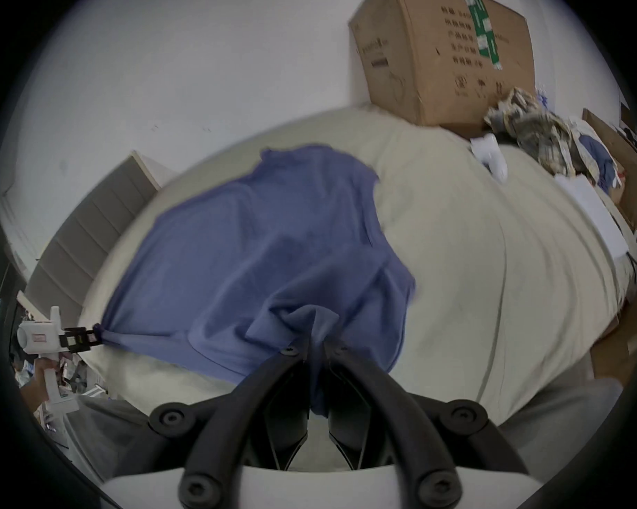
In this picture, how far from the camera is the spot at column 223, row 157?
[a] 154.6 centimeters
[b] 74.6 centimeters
b
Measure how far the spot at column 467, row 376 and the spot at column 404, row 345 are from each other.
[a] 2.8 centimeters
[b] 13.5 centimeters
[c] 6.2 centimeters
c
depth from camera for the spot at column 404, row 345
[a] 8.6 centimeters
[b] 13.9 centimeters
b
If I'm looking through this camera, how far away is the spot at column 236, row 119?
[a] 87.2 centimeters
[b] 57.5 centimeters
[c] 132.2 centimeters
a
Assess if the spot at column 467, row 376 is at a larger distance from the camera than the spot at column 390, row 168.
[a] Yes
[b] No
b
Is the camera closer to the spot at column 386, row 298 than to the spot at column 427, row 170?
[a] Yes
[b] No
a
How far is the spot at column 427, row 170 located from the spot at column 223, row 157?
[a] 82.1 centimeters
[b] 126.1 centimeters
a
